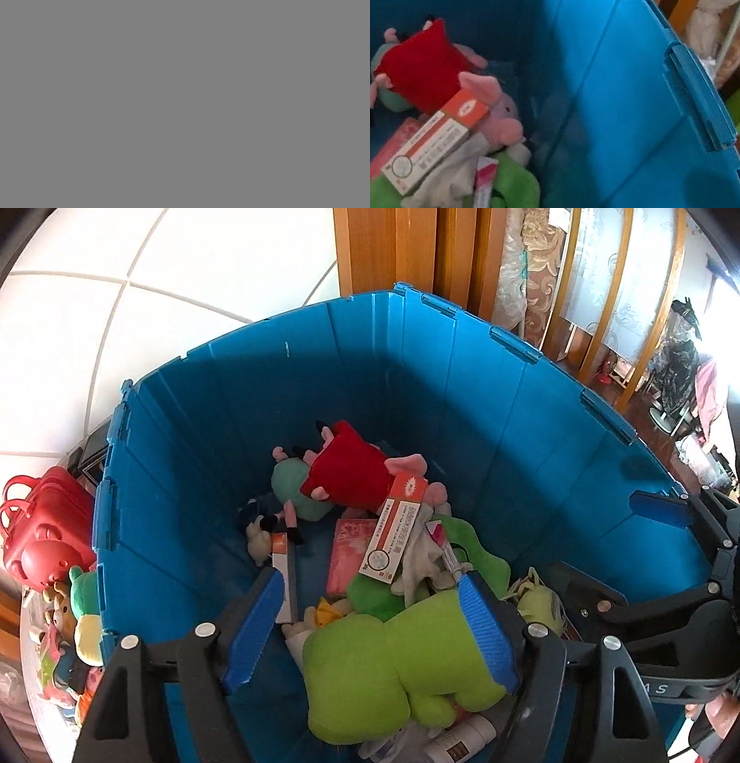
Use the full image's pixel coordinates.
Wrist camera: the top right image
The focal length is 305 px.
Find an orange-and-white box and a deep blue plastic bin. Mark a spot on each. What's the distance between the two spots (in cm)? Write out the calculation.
Orange-and-white box: pixel (437, 143), depth: about 31.9 cm
Deep blue plastic bin: pixel (619, 98), depth: about 20.1 cm
Offset across the image: about 15.9 cm
Depth offset = 31.9 - 20.1 = 11.8 cm
Distance = sqrt(offset across the image^2 + depth offset^2) = sqrt(15.9^2 + 11.8^2) = 19.8 cm
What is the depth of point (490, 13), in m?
0.440
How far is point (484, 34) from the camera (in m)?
0.470
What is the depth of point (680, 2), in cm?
68.4
